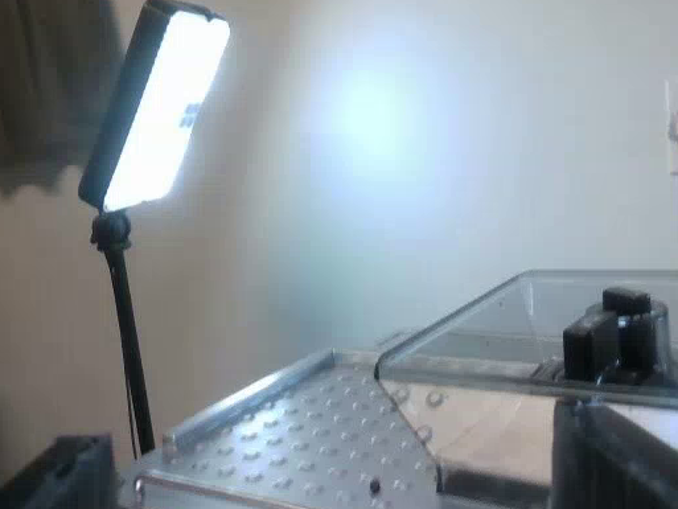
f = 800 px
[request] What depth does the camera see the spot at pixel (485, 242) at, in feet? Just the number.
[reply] 4.1
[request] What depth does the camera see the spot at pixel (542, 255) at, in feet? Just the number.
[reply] 3.9
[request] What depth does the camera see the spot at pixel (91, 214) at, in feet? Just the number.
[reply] 6.3
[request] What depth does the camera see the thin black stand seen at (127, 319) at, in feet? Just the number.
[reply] 4.4
